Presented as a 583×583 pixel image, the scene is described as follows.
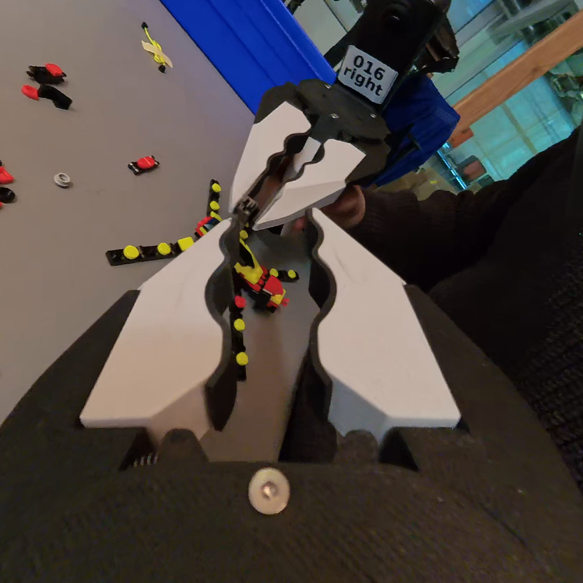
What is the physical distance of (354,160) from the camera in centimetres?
21.1

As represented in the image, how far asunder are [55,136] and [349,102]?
0.649 ft

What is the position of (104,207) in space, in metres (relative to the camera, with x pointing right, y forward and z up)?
(-0.115, 0.203, 0.053)

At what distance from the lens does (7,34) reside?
0.661ft

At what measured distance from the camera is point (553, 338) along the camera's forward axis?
19.1 cm

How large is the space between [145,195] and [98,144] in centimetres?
4.5

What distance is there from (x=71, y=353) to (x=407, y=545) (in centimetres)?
7.0

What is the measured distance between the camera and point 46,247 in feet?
0.544

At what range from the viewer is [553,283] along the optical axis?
0.676 ft

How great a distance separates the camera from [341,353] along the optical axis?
3.10 inches

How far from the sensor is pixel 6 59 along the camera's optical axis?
0.634 feet

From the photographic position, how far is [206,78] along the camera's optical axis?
0.409m

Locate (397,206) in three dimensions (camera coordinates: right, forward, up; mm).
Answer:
(113, 372, 95)

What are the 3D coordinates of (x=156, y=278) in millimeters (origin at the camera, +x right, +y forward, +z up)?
(-38, 96, 4)

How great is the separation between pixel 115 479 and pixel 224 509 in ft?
0.056

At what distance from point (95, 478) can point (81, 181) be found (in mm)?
195

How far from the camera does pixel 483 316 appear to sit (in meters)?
0.237

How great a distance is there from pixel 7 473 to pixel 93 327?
32mm
